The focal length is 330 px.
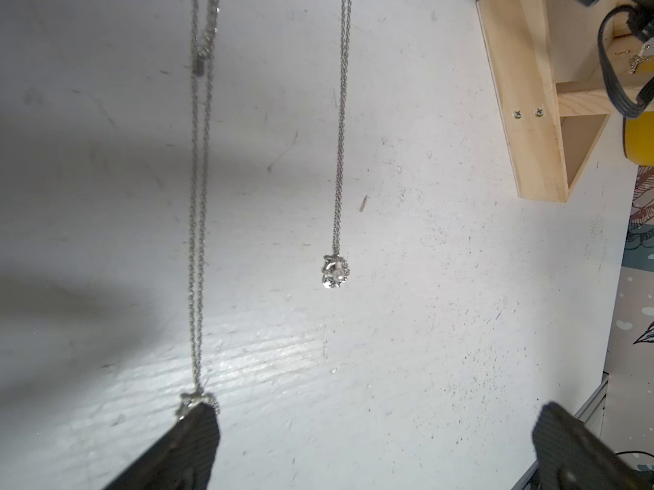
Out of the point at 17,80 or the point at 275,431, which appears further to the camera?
the point at 275,431

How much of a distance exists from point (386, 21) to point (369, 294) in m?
0.128

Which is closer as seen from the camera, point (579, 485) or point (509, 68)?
point (579, 485)

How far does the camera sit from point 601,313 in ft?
1.677

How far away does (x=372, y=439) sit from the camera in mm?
200

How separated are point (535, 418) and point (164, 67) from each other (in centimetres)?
47.5

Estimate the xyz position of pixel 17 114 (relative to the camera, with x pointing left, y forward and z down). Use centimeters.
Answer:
(7.7, 9.5, -3.1)

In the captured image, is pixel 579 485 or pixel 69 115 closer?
pixel 579 485

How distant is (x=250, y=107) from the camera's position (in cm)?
12.6

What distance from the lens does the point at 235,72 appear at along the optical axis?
0.397 ft

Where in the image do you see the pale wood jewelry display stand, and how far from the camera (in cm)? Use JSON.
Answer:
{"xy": [533, 93], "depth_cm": 19.7}

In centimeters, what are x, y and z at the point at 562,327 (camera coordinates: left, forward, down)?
(-30.4, 39.2, 9.9)

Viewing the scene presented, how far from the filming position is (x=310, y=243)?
0.497ft

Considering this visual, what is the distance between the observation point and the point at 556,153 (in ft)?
0.705

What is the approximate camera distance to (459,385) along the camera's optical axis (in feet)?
0.829

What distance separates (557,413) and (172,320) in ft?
0.399

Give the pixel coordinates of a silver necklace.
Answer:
[340, 120]

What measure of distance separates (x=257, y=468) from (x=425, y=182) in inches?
6.19

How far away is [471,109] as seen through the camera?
205mm
